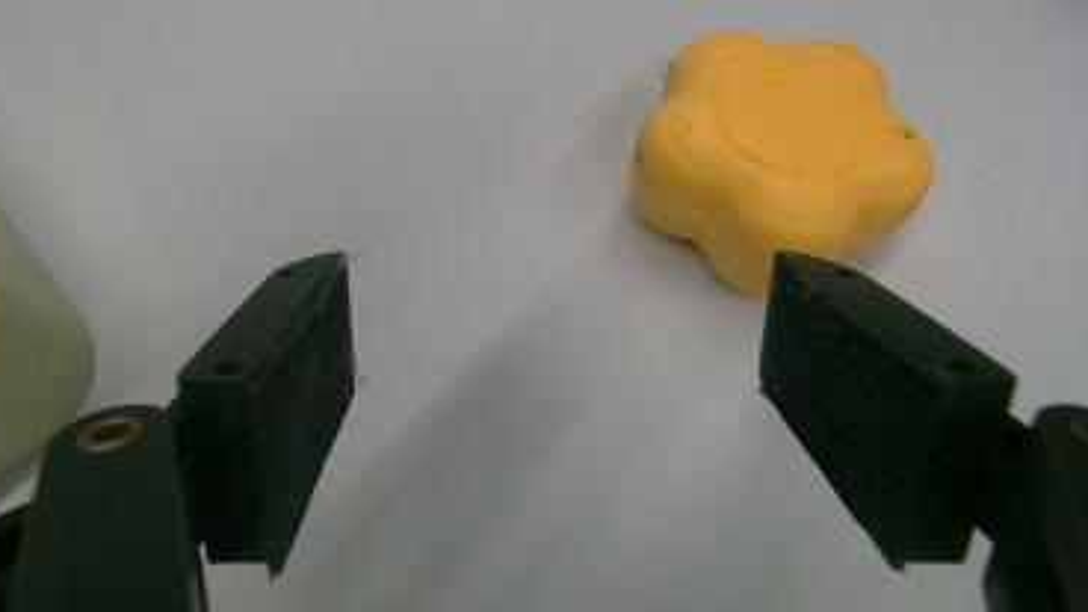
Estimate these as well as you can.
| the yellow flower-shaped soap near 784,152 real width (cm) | 6.2 |
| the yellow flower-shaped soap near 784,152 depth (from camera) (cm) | 13.7 |
